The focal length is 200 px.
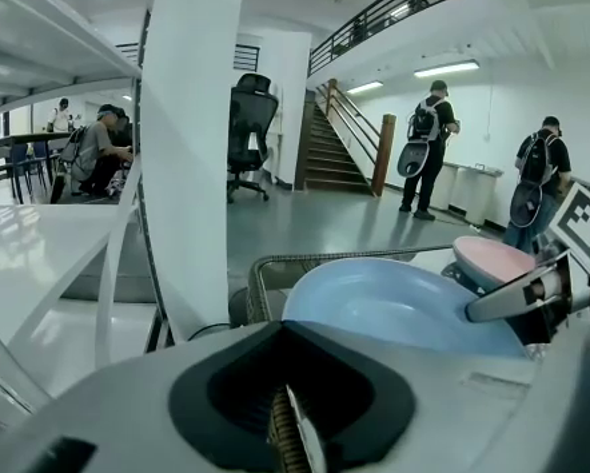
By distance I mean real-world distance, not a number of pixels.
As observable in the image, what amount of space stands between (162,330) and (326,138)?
3809 millimetres

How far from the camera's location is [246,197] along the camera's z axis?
6.453 ft

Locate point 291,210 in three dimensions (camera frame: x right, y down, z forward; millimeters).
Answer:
(-28, -233, 1788)

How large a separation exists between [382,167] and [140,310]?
319.6cm

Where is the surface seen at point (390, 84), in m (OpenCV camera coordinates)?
(2.200, -3.299, 3.628)

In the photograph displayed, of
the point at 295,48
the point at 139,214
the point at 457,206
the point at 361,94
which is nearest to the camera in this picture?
the point at 139,214

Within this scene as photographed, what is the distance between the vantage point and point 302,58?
195.8 cm

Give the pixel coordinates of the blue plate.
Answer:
[405,309]

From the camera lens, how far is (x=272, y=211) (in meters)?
1.682

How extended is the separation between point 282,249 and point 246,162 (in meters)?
0.985

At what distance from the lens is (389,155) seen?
2.788 metres

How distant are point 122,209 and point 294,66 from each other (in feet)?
8.685

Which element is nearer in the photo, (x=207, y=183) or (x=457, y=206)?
(x=207, y=183)

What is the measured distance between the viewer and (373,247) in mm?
1297

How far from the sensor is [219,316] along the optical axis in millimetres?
666

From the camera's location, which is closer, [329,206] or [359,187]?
[329,206]

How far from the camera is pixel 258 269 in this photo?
27.6cm

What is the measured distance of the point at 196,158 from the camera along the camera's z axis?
42.6 centimetres
